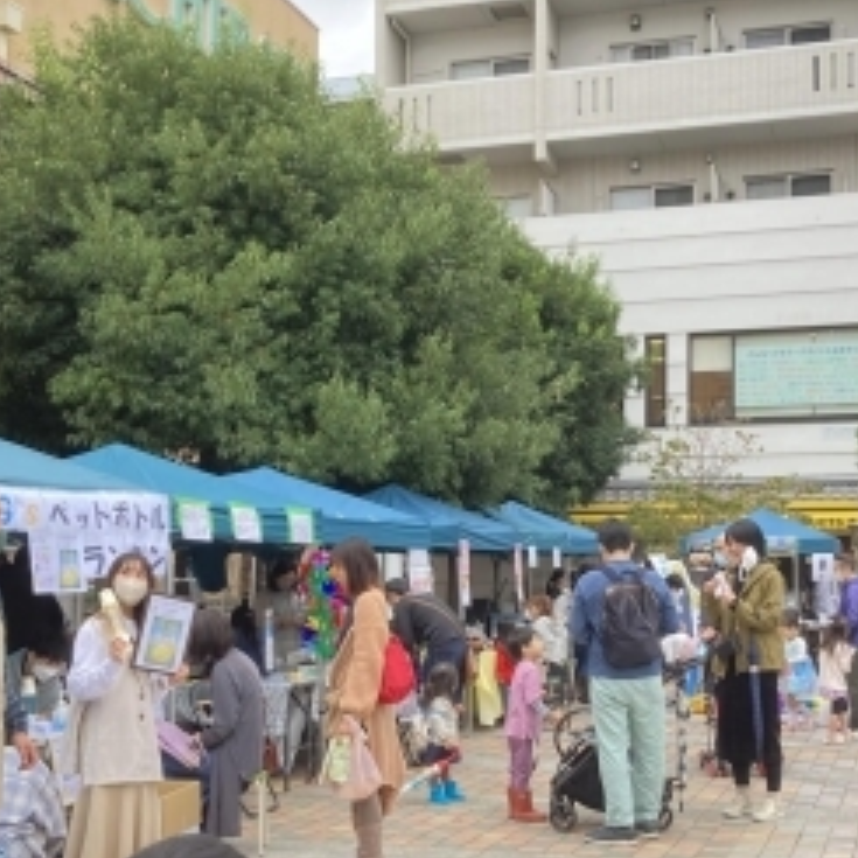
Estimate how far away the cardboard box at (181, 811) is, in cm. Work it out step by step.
Edge pixels: (178, 777), (178, 836)
True size ≈ 27.1 cm
Apparent size = 836 - 777 = 59 px
Focal length ≈ 1440 px
Distance = focal length · true size / apparent size = 1440 · 27.1 / 59 = 661.4 cm
